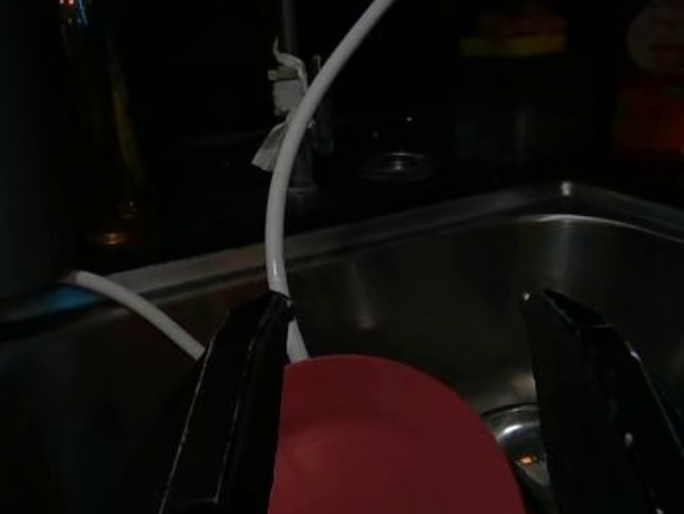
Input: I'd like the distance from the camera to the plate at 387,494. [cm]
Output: ~36.0 cm
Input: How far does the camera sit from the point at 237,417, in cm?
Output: ~7.5 cm
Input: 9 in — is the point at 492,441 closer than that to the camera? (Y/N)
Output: N
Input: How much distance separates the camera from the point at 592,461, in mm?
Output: ~79 mm
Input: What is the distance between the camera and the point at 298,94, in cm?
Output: ~49.7 cm
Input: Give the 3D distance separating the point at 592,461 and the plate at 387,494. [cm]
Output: ~30.1 cm
